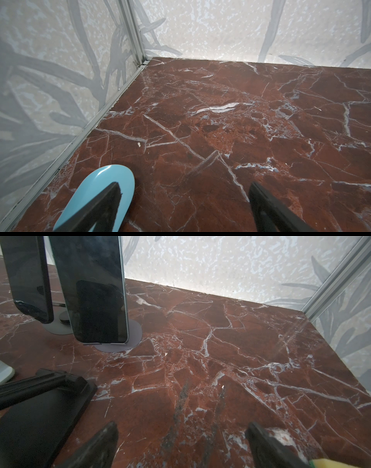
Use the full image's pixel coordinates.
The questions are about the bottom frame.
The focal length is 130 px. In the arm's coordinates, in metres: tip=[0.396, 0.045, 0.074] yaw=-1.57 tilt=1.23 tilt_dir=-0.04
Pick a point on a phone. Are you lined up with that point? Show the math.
Phone: pixel (96, 296)
Where the gripper would land, going straight down: (173, 447)
Error right in the picture ≈ -0.103 m
Error up in the picture ≈ 0.129 m
Picture right, in the arm's axes = (cos(yaw), sin(yaw)) = (cos(-1.57), sin(-1.57)) = (0.001, -1.000)
Picture up, in the arm's axes = (-sin(yaw), cos(yaw)) = (1.000, 0.001)
Move = error right × picture right + error up × picture up = -0.103 × (0.001, -1.000) + 0.129 × (1.000, 0.001) = (0.129, 0.103) m
Target = tip + move = (0.396, 0.045) + (0.129, 0.103) = (0.525, 0.148) m
Distance to move = √(0.129² + 0.103²) = 0.165 m
Lined up (within 0.02 m)? 0.165 ≥ 0.02, so no
